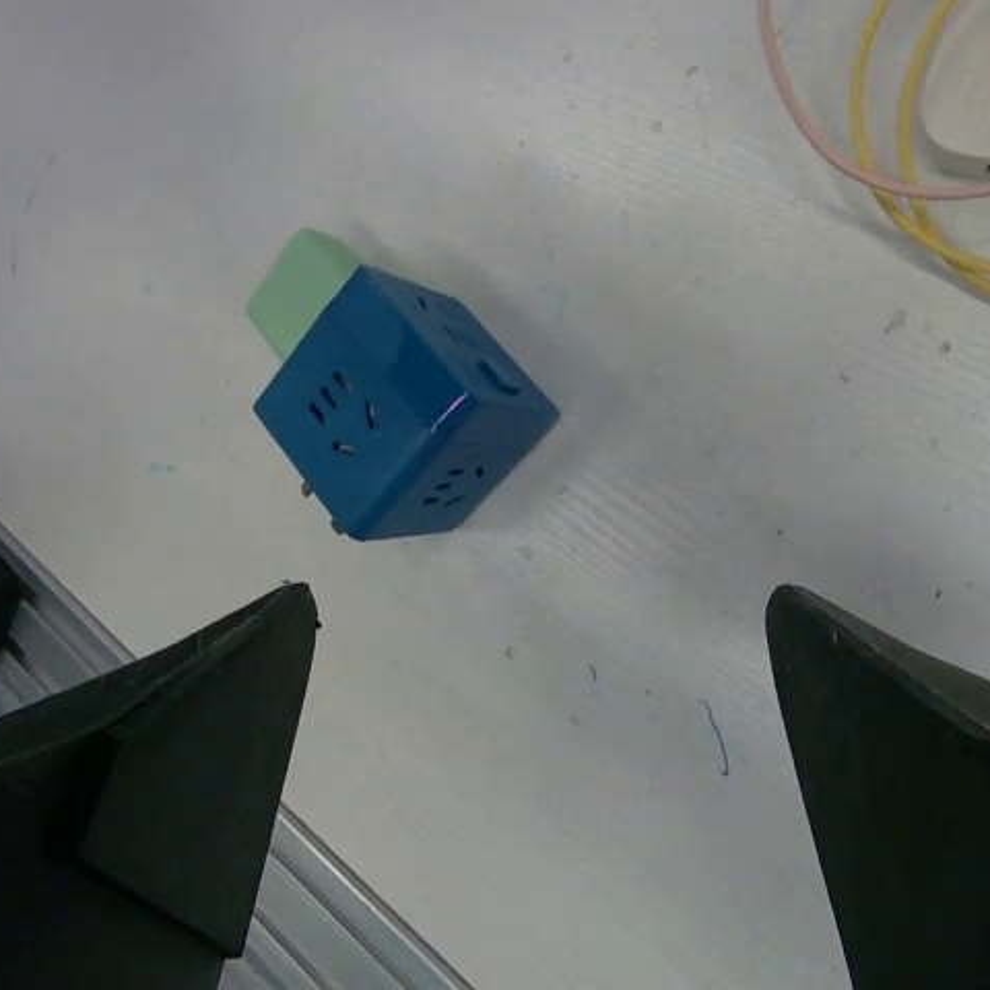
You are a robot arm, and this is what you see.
Q1. Should the plug go left or right if it is to be horizontally centred in this photo?
A1. right

Q2. In this image, should the gripper shift left or right to narrow the gap between itself and the cube located at (405, 413)?
A2. left

